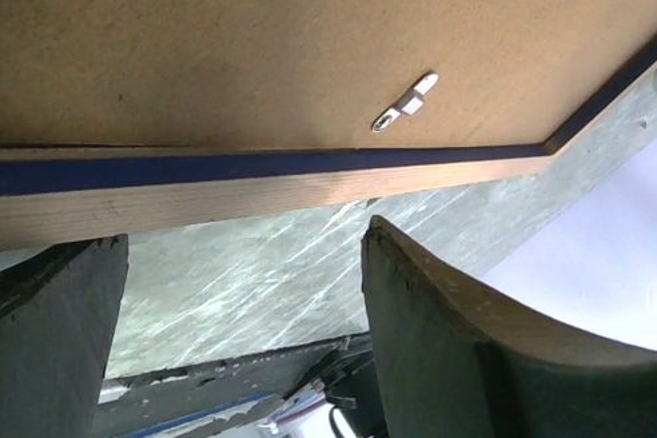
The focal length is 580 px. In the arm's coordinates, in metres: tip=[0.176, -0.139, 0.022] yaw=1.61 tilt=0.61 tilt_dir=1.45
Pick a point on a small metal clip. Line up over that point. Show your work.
Small metal clip: at (409, 103)
Spot straight below the gripper: (231, 206)
Gap right in the image ≈ 0.069 m
Gap up in the image ≈ -0.009 m, after correcting for the viewing angle (in raw pixels, the point is above the landing spot)
Image right, in the arm's axes = (cos(yaw), sin(yaw)) = (cos(1.61), sin(1.61)) = (-0.039, 0.999)
Image up, in the arm's axes = (-sin(yaw), cos(yaw)) = (-0.999, -0.039)
Move = gap right · image right + gap up · image up = 0.069 · (-0.039, 0.999) + (-0.009) · (-0.999, -0.039) = (0.006, 0.069) m
Goal = tip + move = (0.176, -0.139) + (0.006, 0.069) = (0.182, -0.070) m
Distance to move = √(0.006² + 0.069²) = 0.069 m
Lined up already (within 0.02 m)? 0.069 ≥ 0.02, so no
